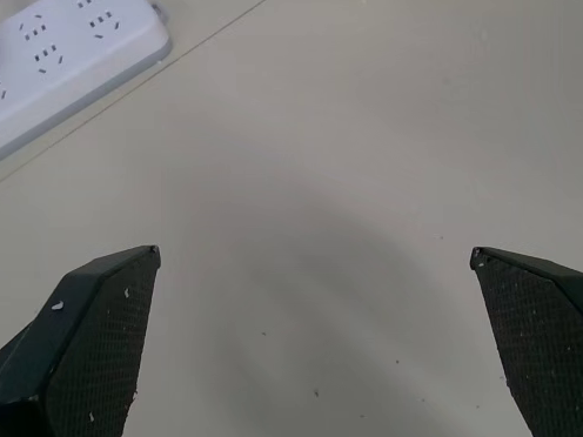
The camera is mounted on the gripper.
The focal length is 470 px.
Compared with the power strip at (28, 65), is the point at (126, 293) farther from the camera? True or false?
false
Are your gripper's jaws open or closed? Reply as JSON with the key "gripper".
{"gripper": "open"}
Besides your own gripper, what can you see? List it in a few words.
White power strip, pale surface, small dark specks
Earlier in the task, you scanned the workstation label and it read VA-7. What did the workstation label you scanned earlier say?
The workstation label read VA-7.
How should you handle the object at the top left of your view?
Gently, keeping its sockets dry
